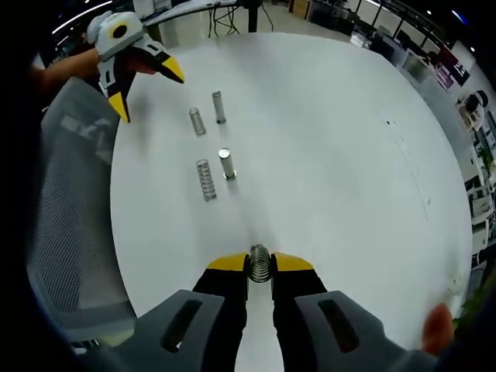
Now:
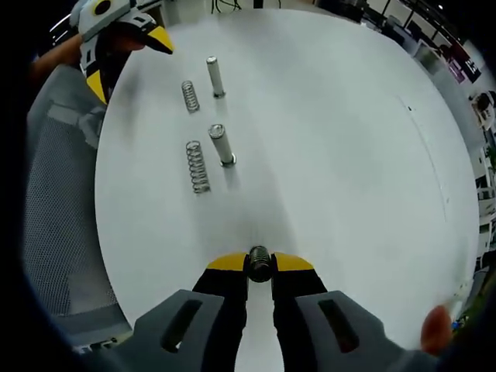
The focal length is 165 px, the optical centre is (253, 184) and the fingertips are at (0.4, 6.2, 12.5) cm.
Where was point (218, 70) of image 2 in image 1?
[221, 101]
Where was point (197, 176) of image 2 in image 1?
[206, 186]
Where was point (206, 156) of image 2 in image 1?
[213, 171]
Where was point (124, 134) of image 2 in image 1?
[138, 150]
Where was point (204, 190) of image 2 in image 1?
[212, 198]
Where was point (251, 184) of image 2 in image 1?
[251, 195]
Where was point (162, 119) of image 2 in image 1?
[173, 139]
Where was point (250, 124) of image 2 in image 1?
[248, 146]
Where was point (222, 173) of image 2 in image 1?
[225, 185]
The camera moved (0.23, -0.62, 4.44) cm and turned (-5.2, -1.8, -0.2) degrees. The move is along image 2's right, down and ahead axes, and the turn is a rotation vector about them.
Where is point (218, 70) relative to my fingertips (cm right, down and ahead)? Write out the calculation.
Same point in image 1: (221, 101)
Lens distortion: too large to triangulate
Depth by eye ≈ 14.3 cm
Right of the camera ≈ -3.8 cm
Down from the camera ≈ -12.2 cm
Offset = (right, down, depth) - fingertips = (-3.8, -12.2, 14.3) - (0.4, 6.2, 12.5) = (-4.2, -18.4, 1.8) cm
If I closed now, would that point be between the fingertips? no
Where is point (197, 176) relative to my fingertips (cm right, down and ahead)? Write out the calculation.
Same point in image 1: (206, 186)
Lens distortion: too large to triangulate
Depth by eye ≈ 15.7 cm
Right of the camera ≈ -5.6 cm
Down from the camera ≈ -0.8 cm
Offset = (right, down, depth) - fingertips = (-5.6, -0.8, 15.7) - (0.4, 6.2, 12.5) = (-6.0, -7.0, 3.2) cm
If I closed now, would that point be between the fingertips? no
